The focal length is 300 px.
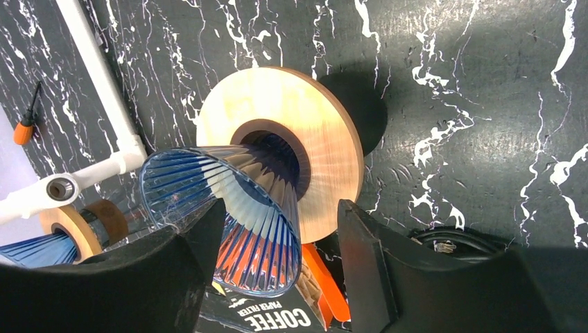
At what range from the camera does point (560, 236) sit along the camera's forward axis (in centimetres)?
26.1

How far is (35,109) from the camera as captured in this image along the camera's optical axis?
59.7cm

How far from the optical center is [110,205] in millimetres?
440

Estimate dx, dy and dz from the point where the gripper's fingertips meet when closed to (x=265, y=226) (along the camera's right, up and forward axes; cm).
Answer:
(-1.2, -2.2, 6.0)

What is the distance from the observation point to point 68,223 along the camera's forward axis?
37.6cm

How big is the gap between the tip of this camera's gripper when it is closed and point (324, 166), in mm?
41

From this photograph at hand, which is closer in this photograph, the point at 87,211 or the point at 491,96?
the point at 491,96

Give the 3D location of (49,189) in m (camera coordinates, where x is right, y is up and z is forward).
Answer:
(-0.280, -0.023, 0.340)

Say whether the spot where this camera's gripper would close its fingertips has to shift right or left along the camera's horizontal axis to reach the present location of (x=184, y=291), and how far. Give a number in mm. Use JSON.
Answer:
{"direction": "left", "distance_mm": 28}

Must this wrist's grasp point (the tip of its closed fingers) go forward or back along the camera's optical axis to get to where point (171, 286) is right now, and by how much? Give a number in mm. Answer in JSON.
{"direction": "back", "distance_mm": 63}

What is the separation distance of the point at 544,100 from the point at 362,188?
0.567ft

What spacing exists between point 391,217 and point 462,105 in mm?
135

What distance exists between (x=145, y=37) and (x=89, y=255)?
0.968ft

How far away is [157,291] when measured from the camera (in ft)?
0.256

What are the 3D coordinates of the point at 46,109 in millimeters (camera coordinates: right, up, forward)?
(-481, 117, 577)

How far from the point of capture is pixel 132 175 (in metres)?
0.527

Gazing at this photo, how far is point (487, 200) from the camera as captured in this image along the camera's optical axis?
0.277m

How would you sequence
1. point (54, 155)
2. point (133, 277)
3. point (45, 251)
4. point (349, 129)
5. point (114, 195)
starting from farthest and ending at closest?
point (54, 155), point (114, 195), point (45, 251), point (349, 129), point (133, 277)

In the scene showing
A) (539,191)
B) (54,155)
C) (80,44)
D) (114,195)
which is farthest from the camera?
(54,155)

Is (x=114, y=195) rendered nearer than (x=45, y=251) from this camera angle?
No

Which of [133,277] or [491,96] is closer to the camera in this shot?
[133,277]

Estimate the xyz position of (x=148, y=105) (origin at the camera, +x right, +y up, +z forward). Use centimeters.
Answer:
(-21.4, 9.5, 44.0)

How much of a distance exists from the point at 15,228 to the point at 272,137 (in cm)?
84.2

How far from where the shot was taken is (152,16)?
376mm

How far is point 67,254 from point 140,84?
0.249 metres

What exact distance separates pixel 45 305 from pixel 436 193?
308 mm

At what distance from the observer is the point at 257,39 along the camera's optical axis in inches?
12.69
